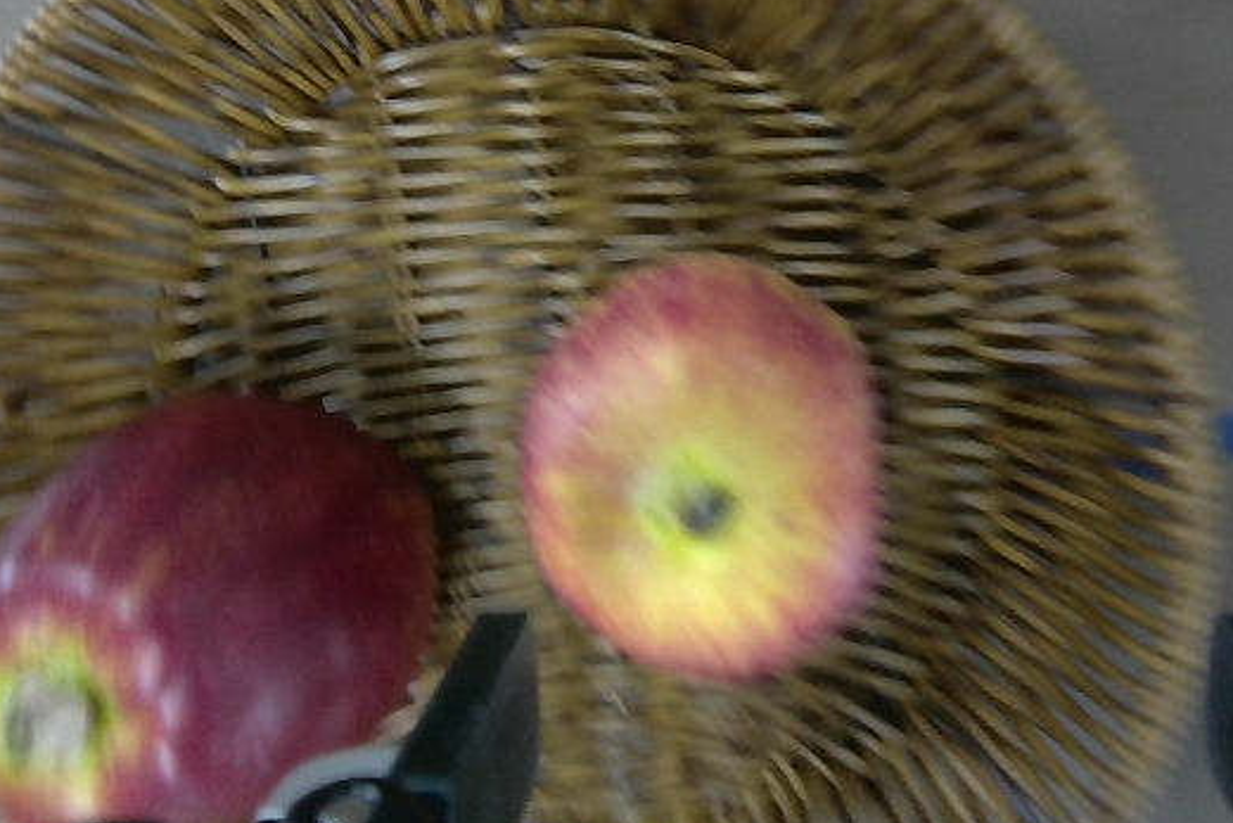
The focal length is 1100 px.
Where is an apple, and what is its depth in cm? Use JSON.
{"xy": [700, 444], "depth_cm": 16.5}
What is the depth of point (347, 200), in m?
0.225
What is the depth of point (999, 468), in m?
0.212
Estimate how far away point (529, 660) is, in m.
0.143
